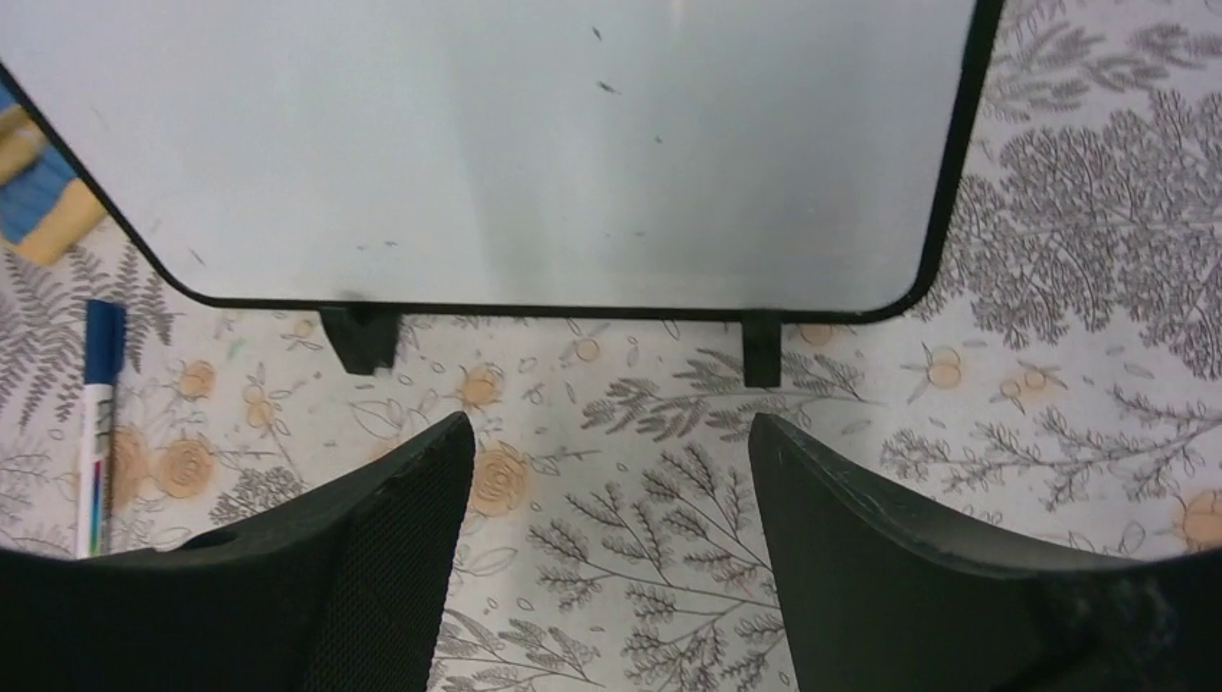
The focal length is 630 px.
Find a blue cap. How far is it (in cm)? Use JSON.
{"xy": [104, 313], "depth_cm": 29.0}
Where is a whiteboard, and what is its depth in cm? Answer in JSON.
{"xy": [456, 152], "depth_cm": 18.8}
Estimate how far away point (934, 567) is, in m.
0.07
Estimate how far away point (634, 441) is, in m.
0.24
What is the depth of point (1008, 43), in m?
0.24
